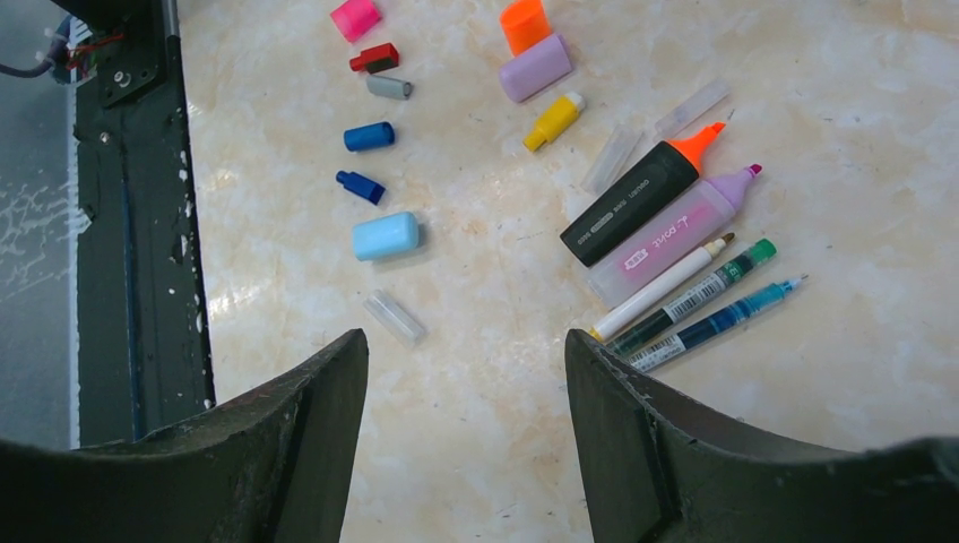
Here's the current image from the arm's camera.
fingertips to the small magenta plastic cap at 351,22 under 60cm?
yes

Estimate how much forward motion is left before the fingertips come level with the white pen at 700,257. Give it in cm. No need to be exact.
8

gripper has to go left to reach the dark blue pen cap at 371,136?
yes

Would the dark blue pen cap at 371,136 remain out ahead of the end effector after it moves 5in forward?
yes

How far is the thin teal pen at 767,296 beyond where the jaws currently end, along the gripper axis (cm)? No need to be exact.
6

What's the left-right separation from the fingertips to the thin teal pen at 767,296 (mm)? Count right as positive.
138

